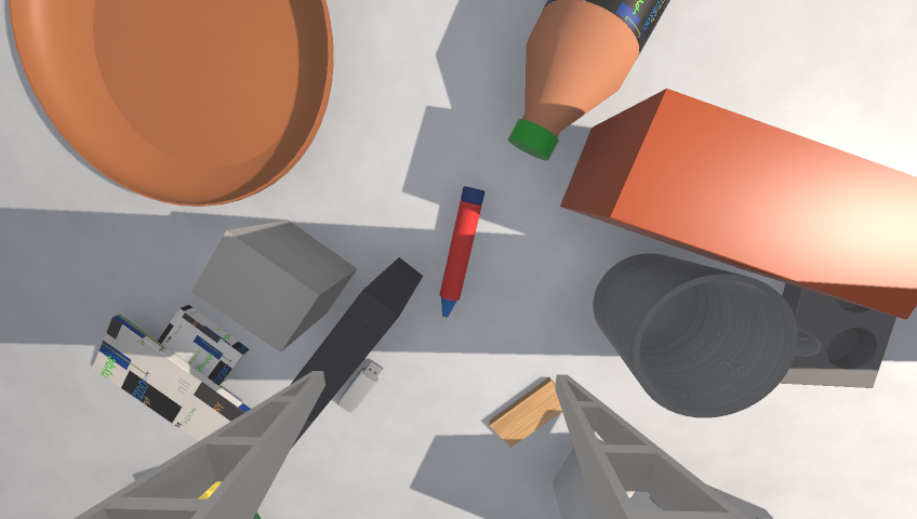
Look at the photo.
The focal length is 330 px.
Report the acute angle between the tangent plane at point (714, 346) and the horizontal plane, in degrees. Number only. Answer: 87
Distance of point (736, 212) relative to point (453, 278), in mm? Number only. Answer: 171
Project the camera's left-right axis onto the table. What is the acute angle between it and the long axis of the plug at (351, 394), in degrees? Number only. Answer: 53
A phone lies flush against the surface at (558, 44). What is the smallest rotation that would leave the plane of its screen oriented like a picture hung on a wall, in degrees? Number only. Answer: 50
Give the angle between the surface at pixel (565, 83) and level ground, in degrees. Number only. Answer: 28
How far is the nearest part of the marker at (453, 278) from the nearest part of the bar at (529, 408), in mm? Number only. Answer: 99
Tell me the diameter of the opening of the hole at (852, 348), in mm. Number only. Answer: 35
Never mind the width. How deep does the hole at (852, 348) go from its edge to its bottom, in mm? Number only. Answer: 13
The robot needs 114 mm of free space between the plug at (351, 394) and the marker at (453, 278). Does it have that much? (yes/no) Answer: no
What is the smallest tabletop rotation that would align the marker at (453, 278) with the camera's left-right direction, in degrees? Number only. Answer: 77
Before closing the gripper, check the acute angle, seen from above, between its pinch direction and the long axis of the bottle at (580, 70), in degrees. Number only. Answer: 63
